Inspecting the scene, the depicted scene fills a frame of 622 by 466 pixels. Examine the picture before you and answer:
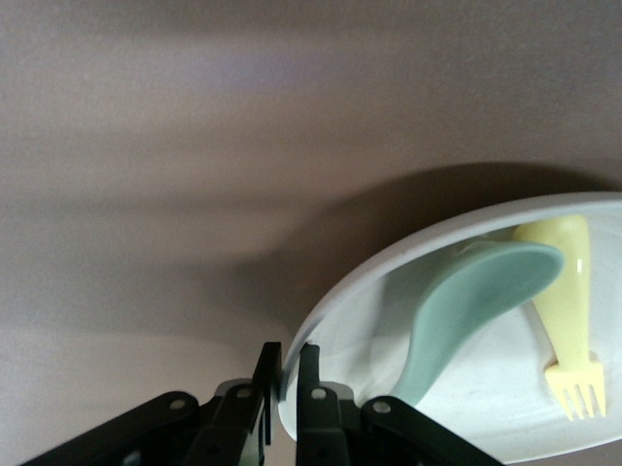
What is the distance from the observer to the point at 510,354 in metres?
0.189

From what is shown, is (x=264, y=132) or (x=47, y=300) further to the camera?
(x=47, y=300)

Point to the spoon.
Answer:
(466,311)

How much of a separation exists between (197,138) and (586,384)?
22.1cm

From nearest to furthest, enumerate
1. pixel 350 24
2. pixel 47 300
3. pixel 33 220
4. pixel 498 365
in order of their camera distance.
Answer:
pixel 350 24
pixel 33 220
pixel 47 300
pixel 498 365

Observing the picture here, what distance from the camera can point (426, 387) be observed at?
17.7 cm

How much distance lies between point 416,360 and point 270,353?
0.212 ft

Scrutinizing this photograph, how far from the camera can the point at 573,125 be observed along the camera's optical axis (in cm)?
10.5

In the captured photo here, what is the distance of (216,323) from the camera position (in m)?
0.160

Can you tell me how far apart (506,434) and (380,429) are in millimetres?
173

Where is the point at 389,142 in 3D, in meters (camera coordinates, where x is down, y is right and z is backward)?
(-0.027, 0.021, -0.107)

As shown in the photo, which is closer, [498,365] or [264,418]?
[264,418]

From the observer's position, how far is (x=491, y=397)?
8.41 inches

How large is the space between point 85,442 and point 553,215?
0.480 ft

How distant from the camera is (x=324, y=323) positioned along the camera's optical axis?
15.0 cm

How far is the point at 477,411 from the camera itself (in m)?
0.220

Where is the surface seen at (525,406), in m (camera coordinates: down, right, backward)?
(0.099, 0.124, -0.218)

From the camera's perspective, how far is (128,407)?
0.210m
